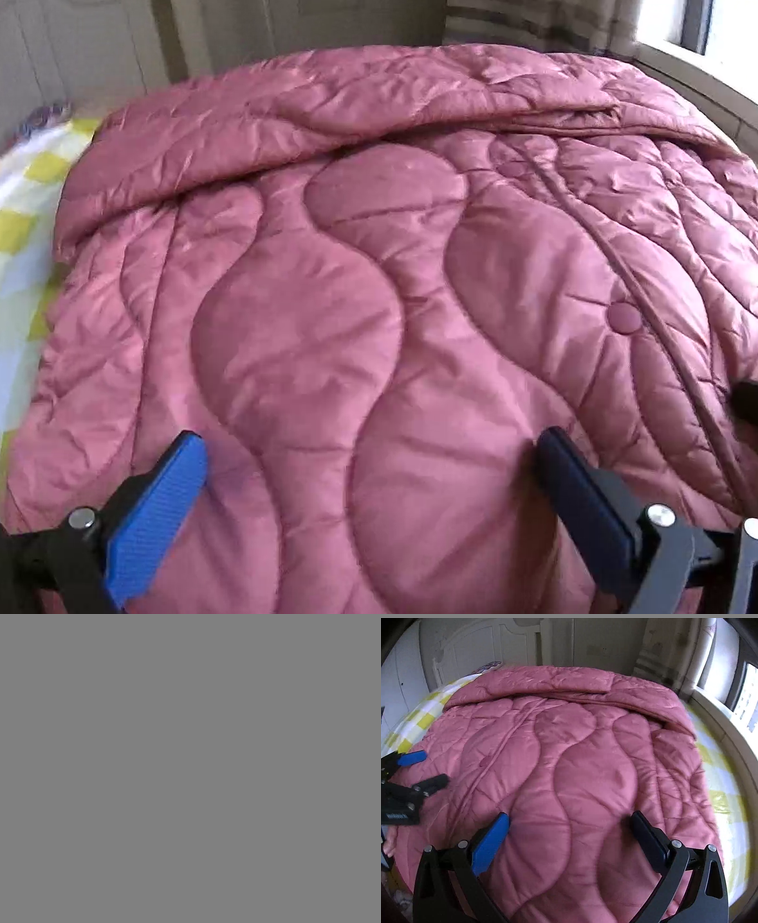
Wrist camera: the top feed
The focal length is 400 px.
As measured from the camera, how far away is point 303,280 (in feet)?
0.452

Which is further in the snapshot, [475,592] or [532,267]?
[532,267]

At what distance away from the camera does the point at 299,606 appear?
0.073m

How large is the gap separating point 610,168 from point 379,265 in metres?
0.150

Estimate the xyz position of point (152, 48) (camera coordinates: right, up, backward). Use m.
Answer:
(-0.550, 0.651, -0.706)

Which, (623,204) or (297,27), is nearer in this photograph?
(623,204)

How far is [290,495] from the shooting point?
9.2cm

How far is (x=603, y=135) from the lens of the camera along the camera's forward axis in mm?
214

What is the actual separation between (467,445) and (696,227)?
0.569 feet

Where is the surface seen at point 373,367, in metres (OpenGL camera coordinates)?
(-0.002, -0.017, -0.115)

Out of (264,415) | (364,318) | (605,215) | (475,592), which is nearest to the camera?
(475,592)

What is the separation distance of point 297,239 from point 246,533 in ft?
0.357

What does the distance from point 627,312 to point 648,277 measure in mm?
24

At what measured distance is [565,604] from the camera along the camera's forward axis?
0.072 metres

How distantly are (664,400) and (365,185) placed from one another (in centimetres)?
14.5

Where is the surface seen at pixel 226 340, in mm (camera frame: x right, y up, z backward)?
(-50, -11, -123)

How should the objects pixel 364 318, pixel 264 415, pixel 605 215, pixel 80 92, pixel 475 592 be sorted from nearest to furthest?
pixel 475 592, pixel 264 415, pixel 364 318, pixel 605 215, pixel 80 92

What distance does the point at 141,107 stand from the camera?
229mm

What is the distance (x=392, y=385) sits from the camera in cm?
11.0

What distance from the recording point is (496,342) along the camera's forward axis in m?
0.119

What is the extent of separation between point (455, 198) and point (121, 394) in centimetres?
15.2

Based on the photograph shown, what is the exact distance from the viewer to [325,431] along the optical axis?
10.2cm

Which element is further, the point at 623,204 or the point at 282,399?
the point at 623,204
